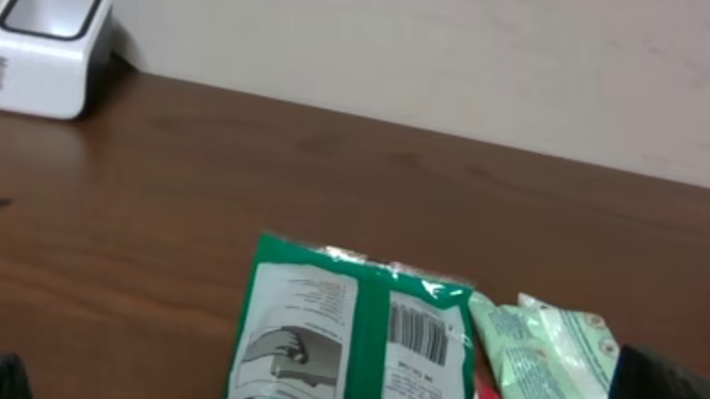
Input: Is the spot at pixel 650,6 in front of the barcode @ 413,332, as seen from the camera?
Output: no
